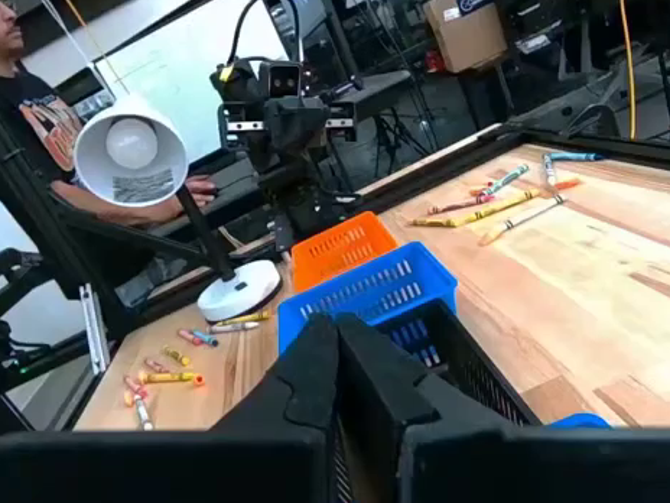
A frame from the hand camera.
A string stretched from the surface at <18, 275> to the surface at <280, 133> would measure 681 mm.
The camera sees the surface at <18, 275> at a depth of 878 mm.
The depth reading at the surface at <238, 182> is 1221 mm.
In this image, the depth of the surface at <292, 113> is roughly 542 mm.
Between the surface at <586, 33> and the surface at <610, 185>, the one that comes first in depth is the surface at <610, 185>.
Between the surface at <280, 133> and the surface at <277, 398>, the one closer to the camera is the surface at <277, 398>.
